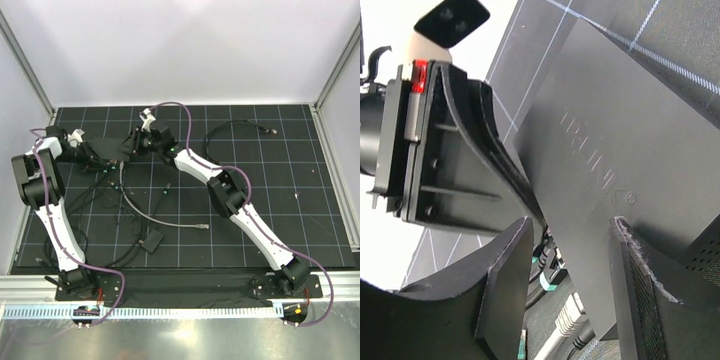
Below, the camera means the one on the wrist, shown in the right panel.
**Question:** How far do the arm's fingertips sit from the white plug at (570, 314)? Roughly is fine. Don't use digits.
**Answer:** fifty-seven millimetres

